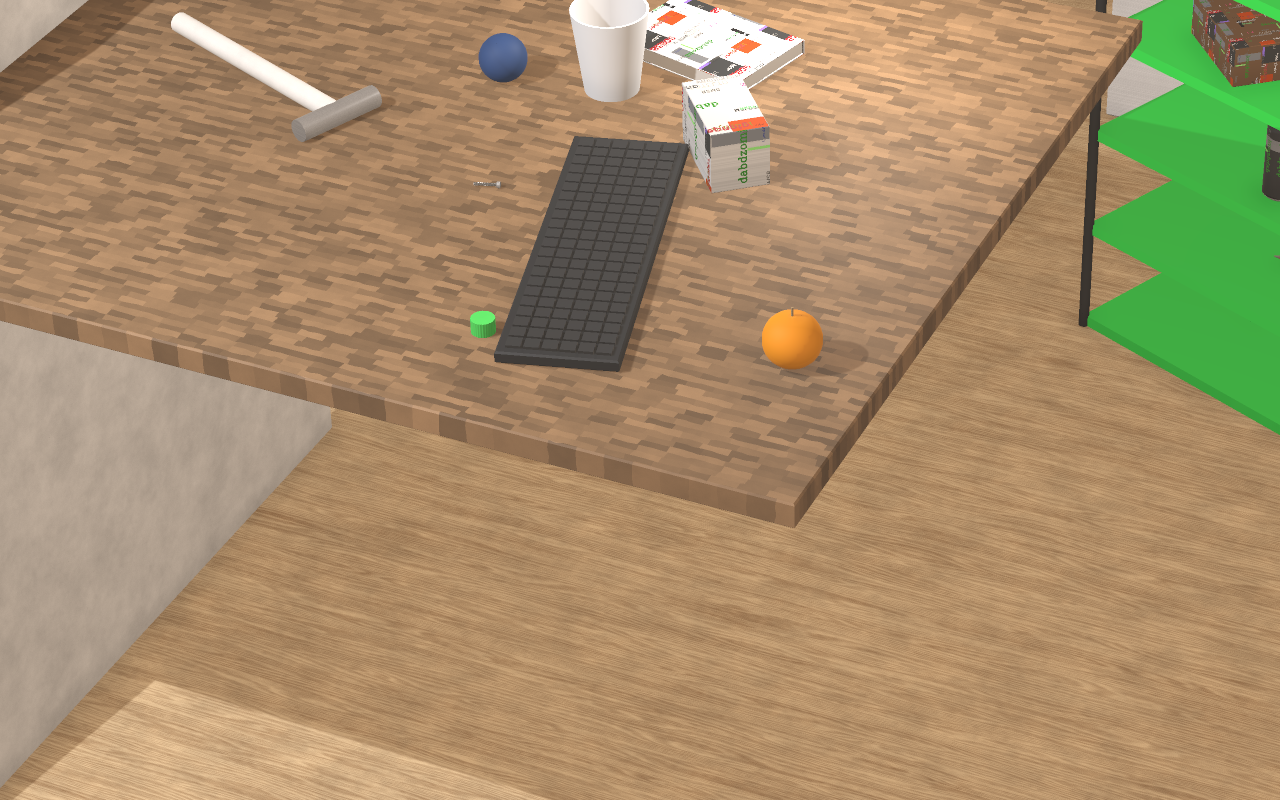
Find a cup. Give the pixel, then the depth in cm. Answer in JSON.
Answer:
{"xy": [610, 46], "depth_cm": 395.6}

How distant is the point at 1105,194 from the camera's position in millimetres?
5576

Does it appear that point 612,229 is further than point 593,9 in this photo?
No

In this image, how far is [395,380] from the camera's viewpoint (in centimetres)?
356.5

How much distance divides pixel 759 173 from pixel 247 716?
1.185 m

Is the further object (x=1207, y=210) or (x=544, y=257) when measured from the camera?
(x=1207, y=210)

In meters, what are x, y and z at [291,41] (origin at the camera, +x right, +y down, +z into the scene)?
(-0.412, -0.424, 4.146)

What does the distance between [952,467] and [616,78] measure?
1201mm

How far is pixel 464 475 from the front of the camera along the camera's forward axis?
5.006m

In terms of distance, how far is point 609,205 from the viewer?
3.796 m

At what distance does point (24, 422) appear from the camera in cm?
433.2

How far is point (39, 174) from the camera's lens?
391.4cm

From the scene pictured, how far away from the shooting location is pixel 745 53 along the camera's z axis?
4.056m

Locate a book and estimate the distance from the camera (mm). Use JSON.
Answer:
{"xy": [715, 43], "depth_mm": 4077}

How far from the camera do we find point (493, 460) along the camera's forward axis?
5.034 meters

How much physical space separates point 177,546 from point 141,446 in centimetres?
20.8

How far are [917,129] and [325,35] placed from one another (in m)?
0.729

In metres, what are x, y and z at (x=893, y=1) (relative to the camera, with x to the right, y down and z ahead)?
(0.303, -0.476, 4.186)

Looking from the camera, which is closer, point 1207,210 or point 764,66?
point 764,66
